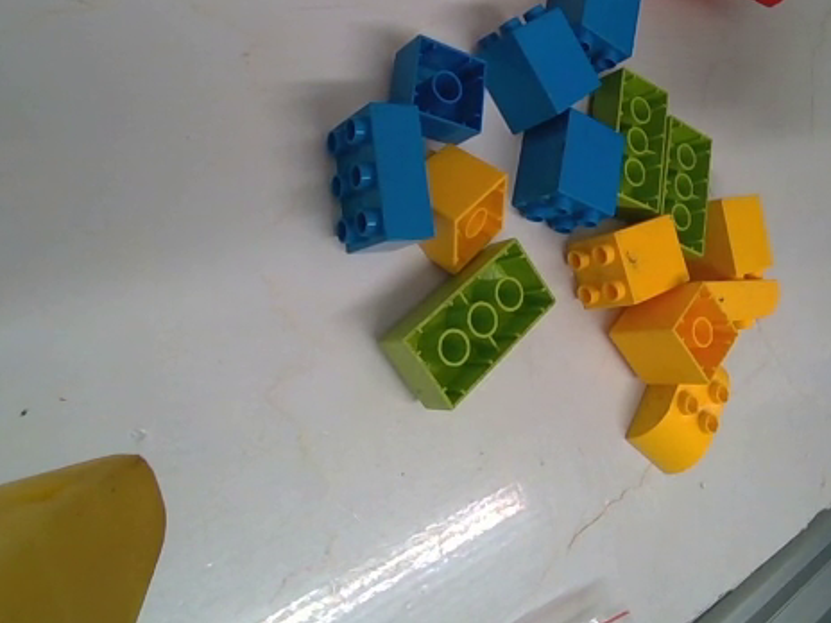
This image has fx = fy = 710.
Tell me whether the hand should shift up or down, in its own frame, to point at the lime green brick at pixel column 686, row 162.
Down.
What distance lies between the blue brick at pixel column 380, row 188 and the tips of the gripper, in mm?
154 mm.
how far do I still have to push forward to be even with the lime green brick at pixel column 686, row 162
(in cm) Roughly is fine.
26 cm.
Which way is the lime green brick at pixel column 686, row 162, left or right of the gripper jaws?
Right.
